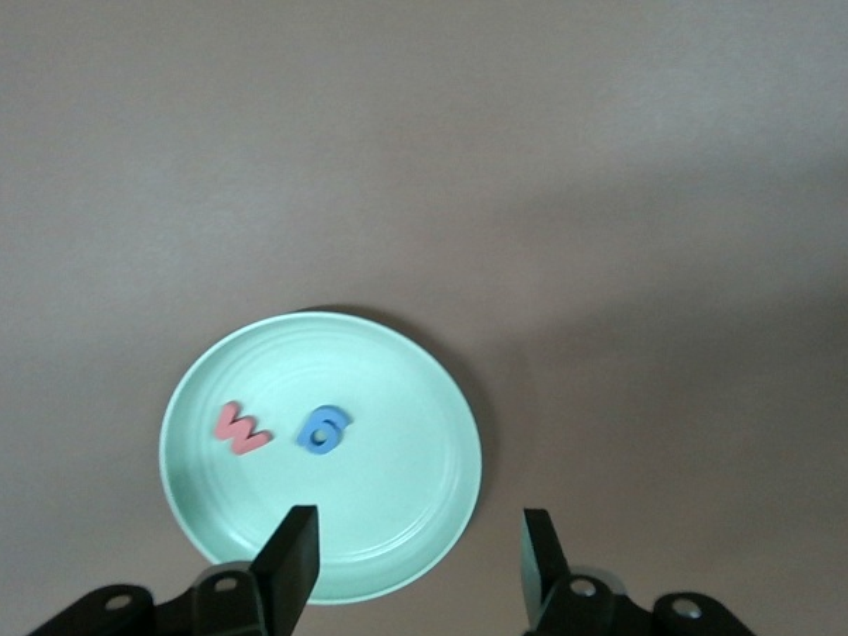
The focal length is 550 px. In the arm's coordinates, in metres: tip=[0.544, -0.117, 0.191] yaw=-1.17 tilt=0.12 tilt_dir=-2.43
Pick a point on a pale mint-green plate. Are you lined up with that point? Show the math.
Pale mint-green plate: pixel (406, 535)
Spot straight below the gripper: (426, 383)
Error right in the image ≈ -0.016 m
Error up in the image ≈ -0.110 m
Image right, in the arm's axes = (cos(yaw), sin(yaw)) = (cos(-1.17), sin(-1.17)) = (0.390, -0.921)
Image up, in the arm's axes = (-sin(yaw), cos(yaw)) = (0.921, 0.390)
Move = error right * image right + error up * image up = -0.016 * (0.390, -0.921) + (-0.110) * (0.921, 0.390) = (-0.108, -0.028) m
Goal = tip + move = (0.544, -0.117) + (-0.108, -0.028) = (0.436, -0.145) m
Length of the move = sqrt((-0.108)^2 + (-0.028)^2) = 0.112 m
Lined up (within 0.02 m)? 0.112 >= 0.02, so no
